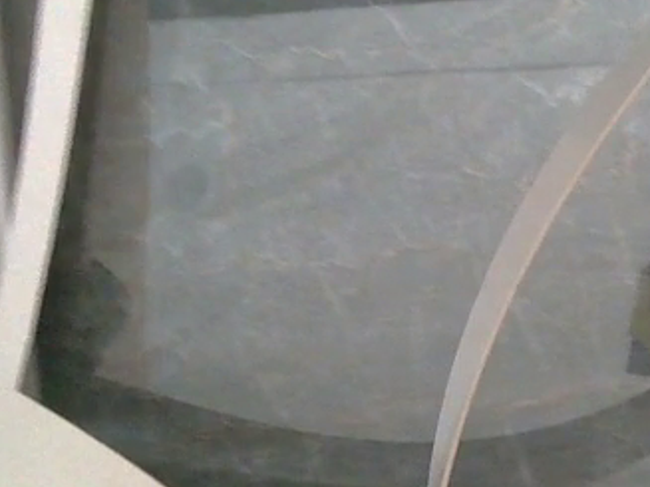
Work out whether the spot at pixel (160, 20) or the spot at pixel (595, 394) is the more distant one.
the spot at pixel (160, 20)
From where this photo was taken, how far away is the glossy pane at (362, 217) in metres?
about 0.259 metres
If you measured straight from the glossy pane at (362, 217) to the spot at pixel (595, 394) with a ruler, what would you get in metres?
about 0.094 metres
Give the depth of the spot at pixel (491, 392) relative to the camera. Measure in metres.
about 0.242 metres
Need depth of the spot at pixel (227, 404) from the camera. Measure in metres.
about 0.291 metres
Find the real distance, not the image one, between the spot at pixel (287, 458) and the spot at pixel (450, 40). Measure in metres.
about 0.155 metres
